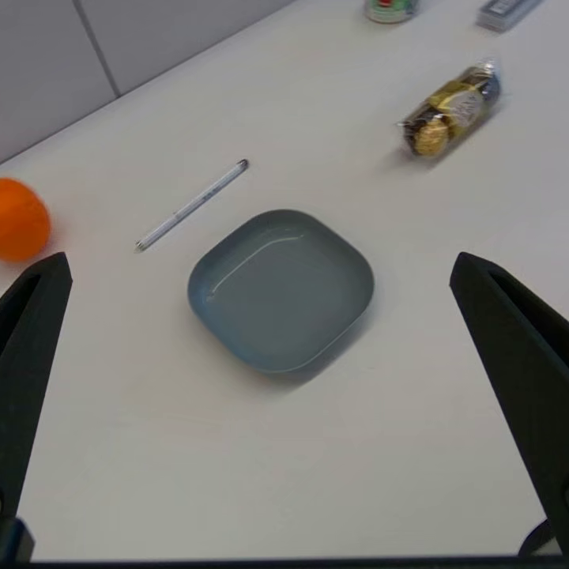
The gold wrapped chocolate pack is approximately 47mm in width.
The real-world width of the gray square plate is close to 132mm.
